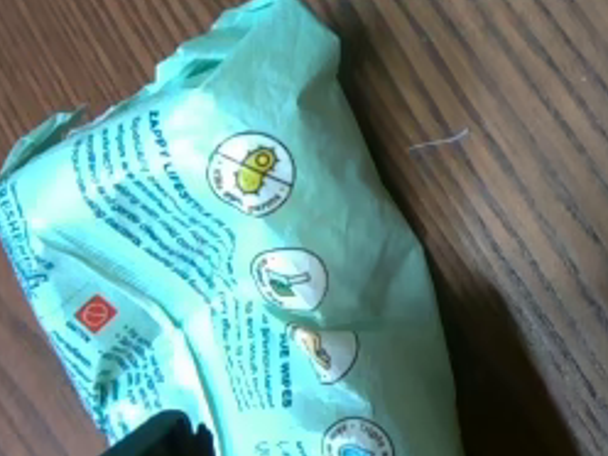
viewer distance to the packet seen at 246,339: 6 inches.
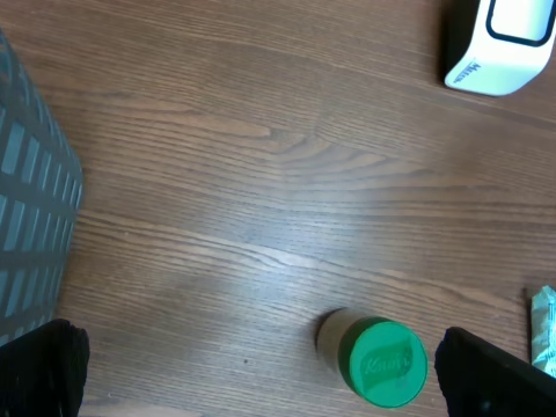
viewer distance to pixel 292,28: 16 inches.
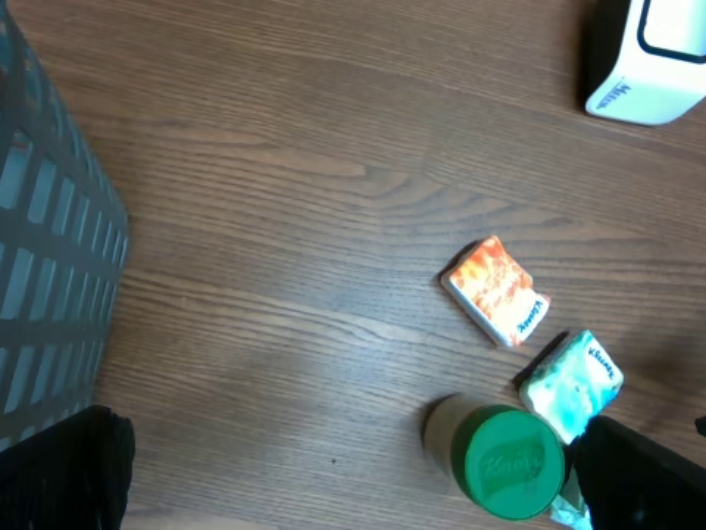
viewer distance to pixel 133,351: 14 inches.
